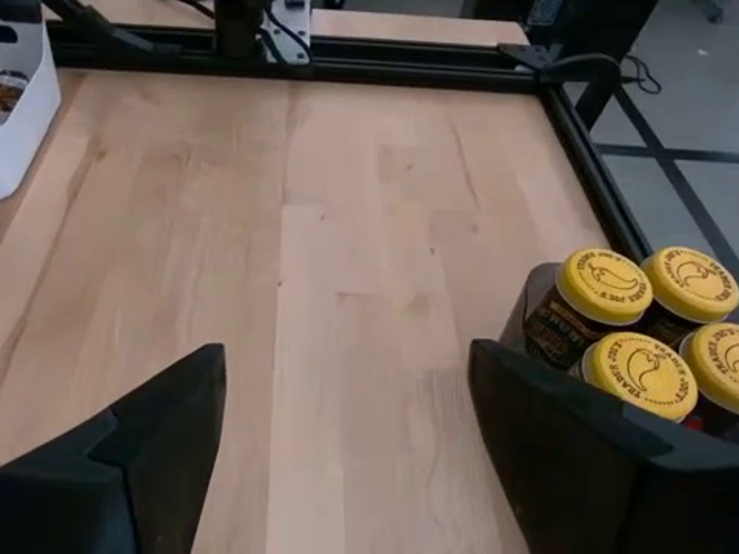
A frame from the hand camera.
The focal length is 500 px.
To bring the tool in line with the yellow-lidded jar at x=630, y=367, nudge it right.
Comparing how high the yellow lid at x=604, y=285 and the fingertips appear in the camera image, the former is higher.
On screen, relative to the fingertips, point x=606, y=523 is lower.
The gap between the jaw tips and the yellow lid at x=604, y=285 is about 0.23 meters.
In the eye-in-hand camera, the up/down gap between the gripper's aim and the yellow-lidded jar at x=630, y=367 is 0.07 meters down.
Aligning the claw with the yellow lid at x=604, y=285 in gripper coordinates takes 0.16 meters right and 0.05 meters down.
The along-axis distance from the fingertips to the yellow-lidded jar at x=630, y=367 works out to 0.12 meters.
